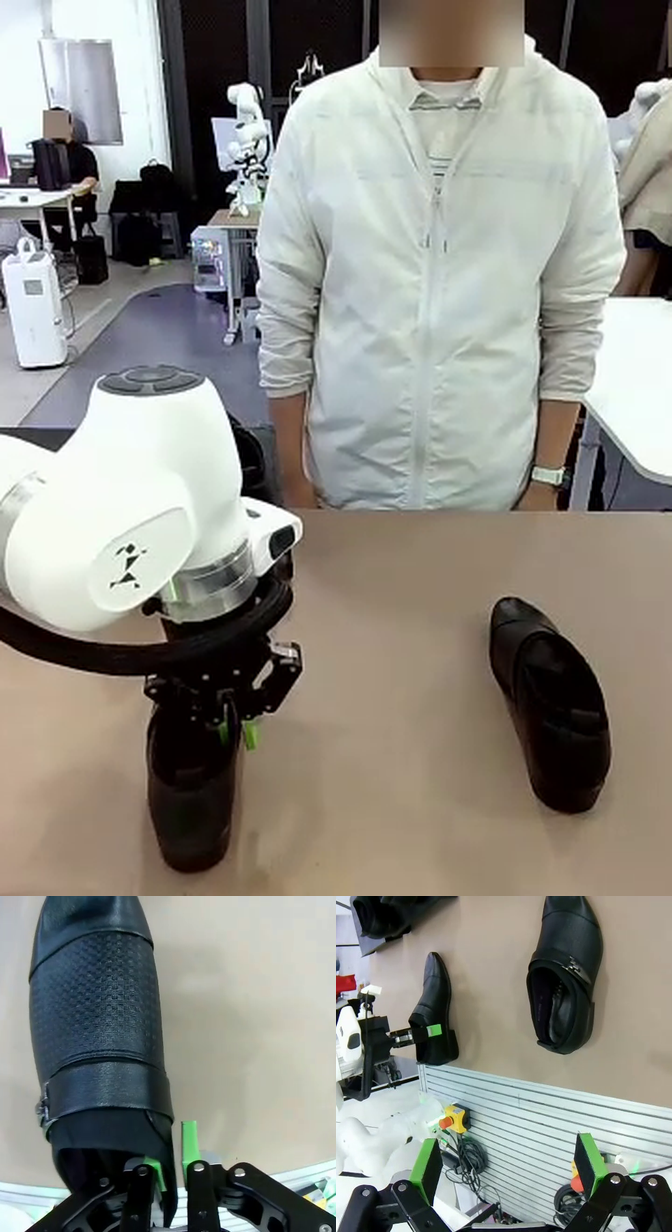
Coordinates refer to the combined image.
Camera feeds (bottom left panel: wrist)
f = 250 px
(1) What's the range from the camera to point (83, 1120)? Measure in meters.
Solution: 0.104 meters
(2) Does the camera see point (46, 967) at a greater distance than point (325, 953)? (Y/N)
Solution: N
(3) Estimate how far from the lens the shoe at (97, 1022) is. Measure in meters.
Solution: 0.116 meters
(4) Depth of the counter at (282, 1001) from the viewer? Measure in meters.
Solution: 0.190 meters
